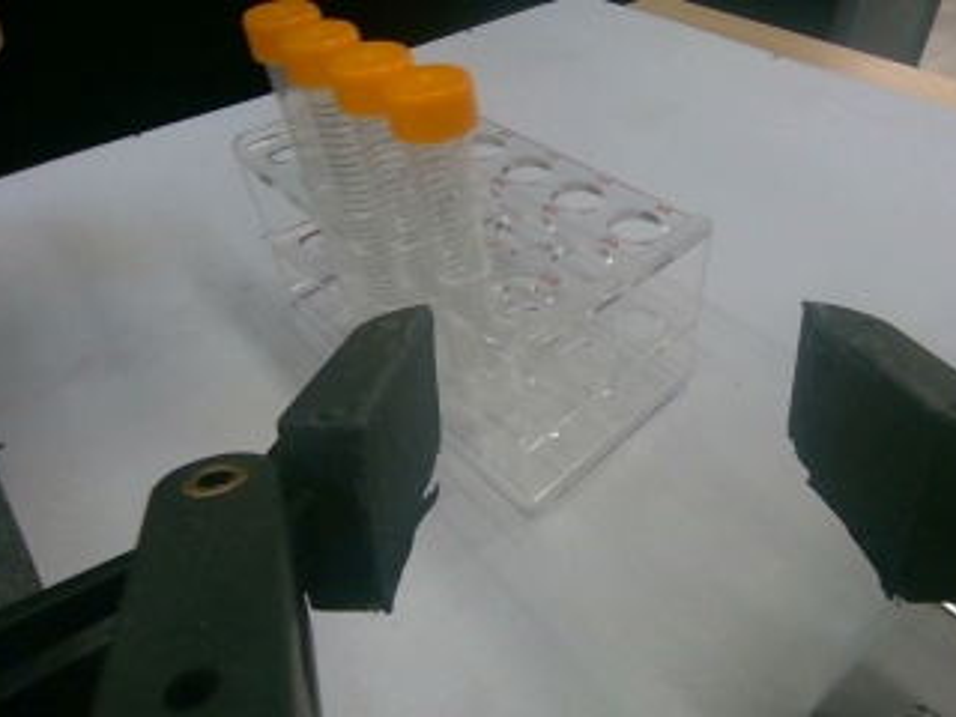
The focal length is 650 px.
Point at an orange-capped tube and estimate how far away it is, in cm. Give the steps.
Pixel: (431, 106)
Edge pixels: (386, 104), (476, 104)
Span in pixels = 476 − 386 = 90 px
True span ≈ 2.0 cm
Depth = focal length × true span / span in pixels = 650 × 2.0 / 90 = 14.4 cm
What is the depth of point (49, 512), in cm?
21.0
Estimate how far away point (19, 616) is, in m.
0.062
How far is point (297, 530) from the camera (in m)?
0.068
